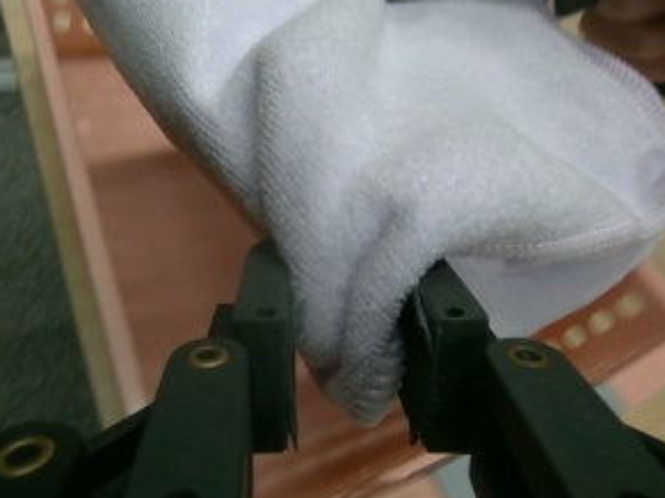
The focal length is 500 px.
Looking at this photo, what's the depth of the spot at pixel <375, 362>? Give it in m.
0.093
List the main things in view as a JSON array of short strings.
["pale cloth", "black gripper jaws", "pinkish-orange bin", "dark grey carpet"]
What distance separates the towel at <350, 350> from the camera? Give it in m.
0.093
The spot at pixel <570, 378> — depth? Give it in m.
0.068
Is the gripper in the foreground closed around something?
Yes, its two jaws are pinching something between them.
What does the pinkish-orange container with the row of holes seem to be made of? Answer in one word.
Plastic
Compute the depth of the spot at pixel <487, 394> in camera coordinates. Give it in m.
0.073
